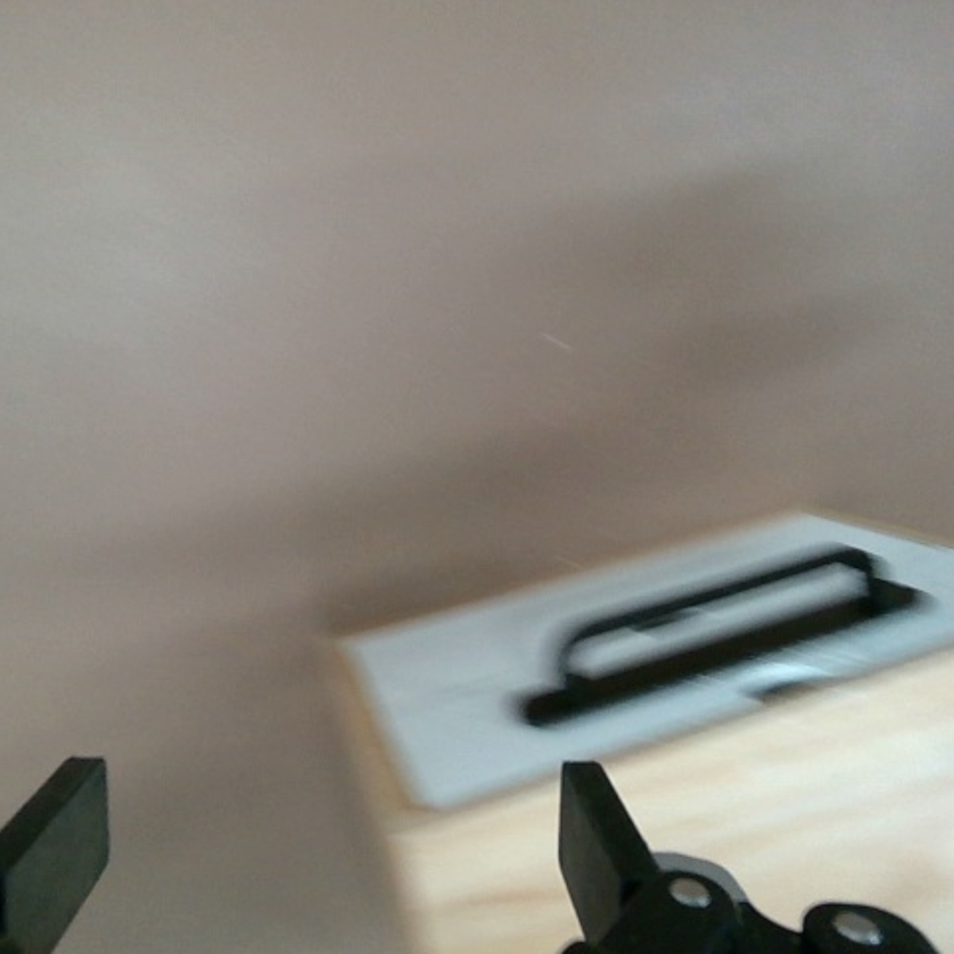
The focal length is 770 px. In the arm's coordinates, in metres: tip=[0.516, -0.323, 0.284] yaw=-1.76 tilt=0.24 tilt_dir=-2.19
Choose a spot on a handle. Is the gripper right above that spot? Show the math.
Handle: pixel (722, 591)
Where the gripper would land: (255, 500)
Error right in the image ≈ 0.236 m
Error up in the image ≈ -0.043 m
Image right, in the arm's axes = (cos(yaw), sin(yaw)) = (cos(-1.76), sin(-1.76)) = (-0.188, -0.982)
Image up, in the arm's axes = (-sin(yaw), cos(yaw)) = (0.982, -0.188)
Move = error right * image right + error up * image up = 0.236 * (-0.188, -0.982) + (-0.043) * (0.982, -0.188) = (-0.087, -0.224) m
Target = tip + move = (0.516, -0.323) + (-0.087, -0.224) = (0.429, -0.547) m
Distance to move = sqrt((-0.087)^2 + (-0.224)^2) = 0.240 m
Lined up (within 0.02 m)? 0.240 >= 0.02, so no
